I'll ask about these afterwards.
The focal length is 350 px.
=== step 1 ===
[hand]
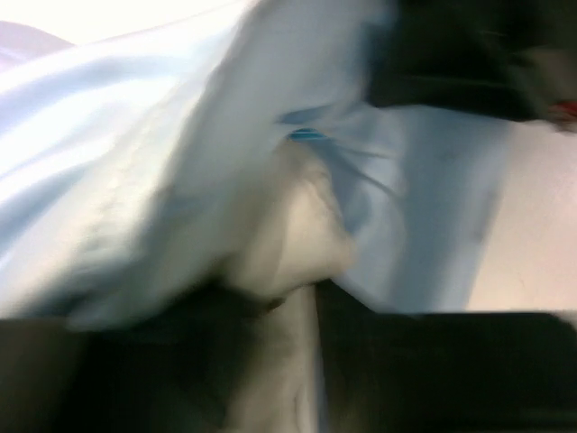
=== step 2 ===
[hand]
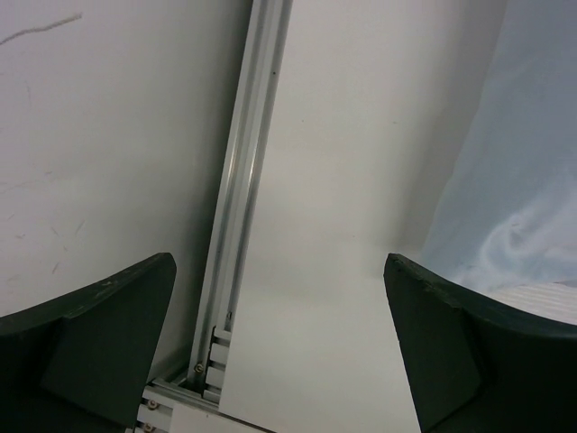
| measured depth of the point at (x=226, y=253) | 16.7 inches |
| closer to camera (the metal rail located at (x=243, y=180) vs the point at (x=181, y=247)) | the metal rail located at (x=243, y=180) |
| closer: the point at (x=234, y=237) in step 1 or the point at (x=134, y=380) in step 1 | the point at (x=134, y=380) in step 1 |
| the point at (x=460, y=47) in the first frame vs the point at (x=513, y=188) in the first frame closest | the point at (x=460, y=47) in the first frame |
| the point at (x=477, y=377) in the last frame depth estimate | 2.9 inches |
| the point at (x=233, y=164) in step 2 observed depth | 16.1 inches |
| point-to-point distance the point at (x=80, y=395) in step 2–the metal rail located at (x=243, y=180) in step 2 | 12.5 inches |
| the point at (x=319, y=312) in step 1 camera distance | 3.3 inches |
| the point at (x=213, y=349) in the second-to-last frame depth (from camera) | 3.1 inches |
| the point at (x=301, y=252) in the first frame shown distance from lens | 5.1 inches |
